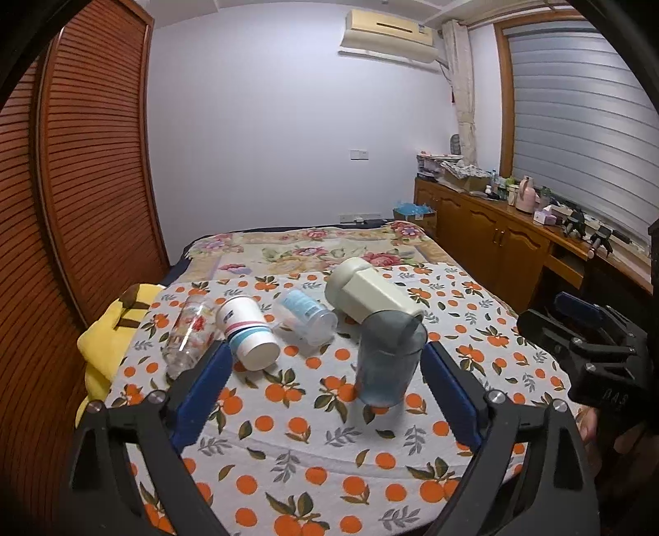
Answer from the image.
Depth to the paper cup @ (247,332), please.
~28.8 cm
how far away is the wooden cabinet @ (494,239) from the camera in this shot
~138.9 cm
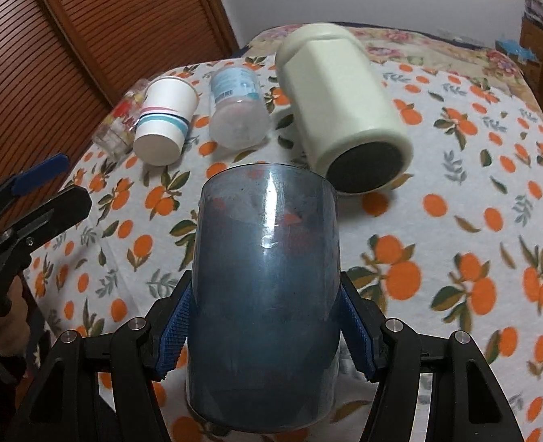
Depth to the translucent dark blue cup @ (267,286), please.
~8.6 cm
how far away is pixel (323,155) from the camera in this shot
~13.5 cm
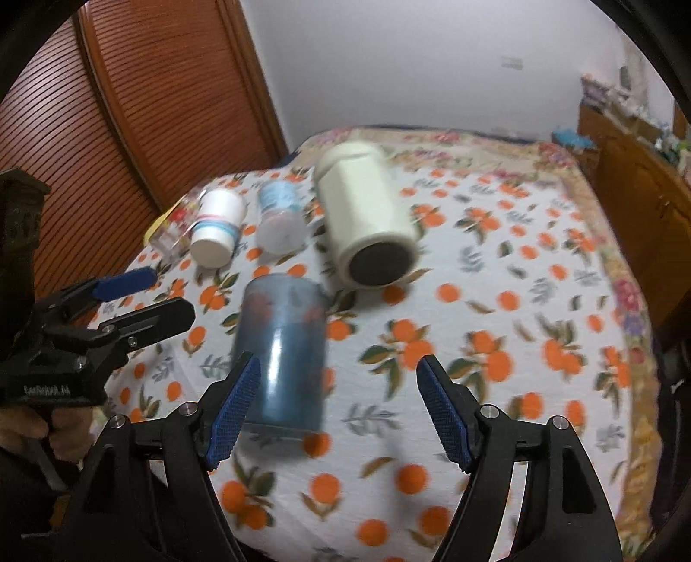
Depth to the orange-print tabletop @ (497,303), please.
~19.9 cm
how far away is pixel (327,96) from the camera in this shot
~176.8 cm
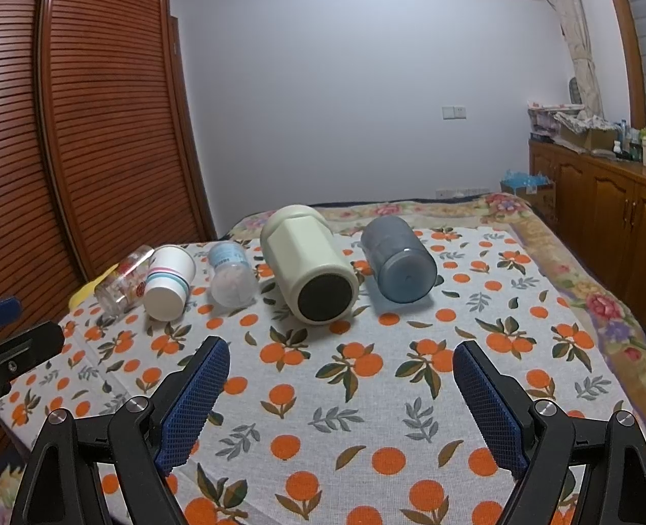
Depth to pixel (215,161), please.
~232.4 cm
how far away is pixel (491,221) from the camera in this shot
~112.8 cm
